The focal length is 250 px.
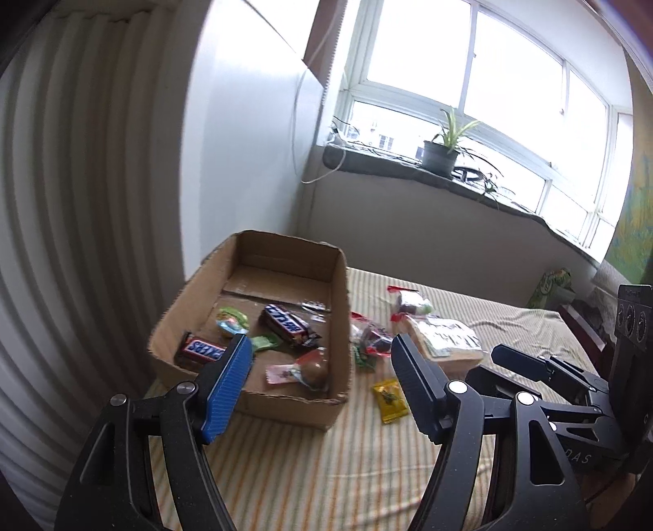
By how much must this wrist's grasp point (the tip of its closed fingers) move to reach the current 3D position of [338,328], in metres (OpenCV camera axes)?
(0.018, 0.026, 0.136)

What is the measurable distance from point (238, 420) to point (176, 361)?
82 mm

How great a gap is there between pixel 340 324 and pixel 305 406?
11.5cm

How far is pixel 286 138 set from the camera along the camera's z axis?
0.46 metres

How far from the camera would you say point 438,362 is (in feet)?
0.83

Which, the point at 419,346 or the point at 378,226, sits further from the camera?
the point at 378,226

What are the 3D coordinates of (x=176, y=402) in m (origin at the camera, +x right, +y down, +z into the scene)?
(-0.046, 0.042, 0.063)

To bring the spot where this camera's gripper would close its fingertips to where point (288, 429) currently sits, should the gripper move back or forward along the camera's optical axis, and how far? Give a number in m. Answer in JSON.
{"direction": "forward", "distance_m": 0.058}

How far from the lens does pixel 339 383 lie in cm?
19.4

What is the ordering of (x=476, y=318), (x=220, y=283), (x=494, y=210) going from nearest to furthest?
1. (x=220, y=283)
2. (x=476, y=318)
3. (x=494, y=210)

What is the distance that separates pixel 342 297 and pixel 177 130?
0.25 meters

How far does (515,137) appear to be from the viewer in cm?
112.4

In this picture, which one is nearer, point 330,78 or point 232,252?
point 232,252

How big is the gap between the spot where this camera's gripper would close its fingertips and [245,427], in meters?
0.13

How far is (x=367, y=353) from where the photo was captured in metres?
0.25

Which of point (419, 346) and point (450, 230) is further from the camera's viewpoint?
point (450, 230)

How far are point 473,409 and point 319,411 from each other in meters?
0.13

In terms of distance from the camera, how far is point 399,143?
1314 millimetres

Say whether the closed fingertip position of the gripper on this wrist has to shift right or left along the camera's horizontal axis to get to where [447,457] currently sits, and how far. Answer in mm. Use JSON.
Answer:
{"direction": "right", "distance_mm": 31}

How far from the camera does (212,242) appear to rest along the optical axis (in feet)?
0.96

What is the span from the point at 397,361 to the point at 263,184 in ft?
1.31

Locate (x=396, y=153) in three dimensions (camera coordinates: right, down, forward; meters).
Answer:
(0.426, -0.670, 1.267)

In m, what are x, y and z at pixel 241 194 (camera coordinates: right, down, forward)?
(-0.116, -0.114, 0.342)

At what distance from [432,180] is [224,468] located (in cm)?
85.0

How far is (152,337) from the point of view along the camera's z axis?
0.549 feet

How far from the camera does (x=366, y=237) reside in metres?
0.84

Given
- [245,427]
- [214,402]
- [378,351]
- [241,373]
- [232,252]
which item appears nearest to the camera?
[214,402]
